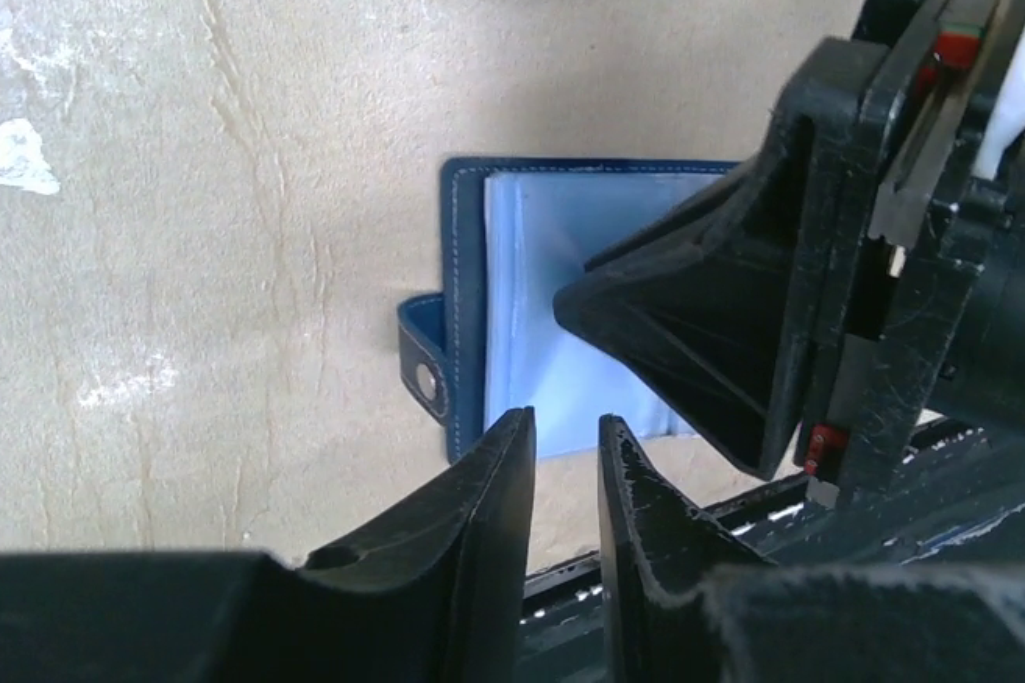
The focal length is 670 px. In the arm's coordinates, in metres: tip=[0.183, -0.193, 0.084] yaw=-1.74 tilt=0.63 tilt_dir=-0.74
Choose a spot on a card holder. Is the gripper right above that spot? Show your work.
Card holder: pixel (446, 328)
Going straight down, the gripper lands at: (497, 331)
Error right in the image ≈ -0.014 m
Error up in the image ≈ 0.002 m
Image right, in the arm's axes = (cos(yaw), sin(yaw)) = (cos(-1.74), sin(-1.74)) = (-0.168, -0.986)
Image up, in the arm's axes = (-sin(yaw), cos(yaw)) = (0.986, -0.168)
Move = error right · image right + error up · image up = -0.014 · (-0.168, -0.986) + 0.002 · (0.986, -0.168) = (0.004, 0.013) m
New position = tip + move = (0.183, -0.193) + (0.004, 0.013) = (0.187, -0.180) m
Distance to move = √(0.004² + 0.013²) = 0.014 m
Lined up (within 0.02 m)? 0.014 < 0.02, so yes
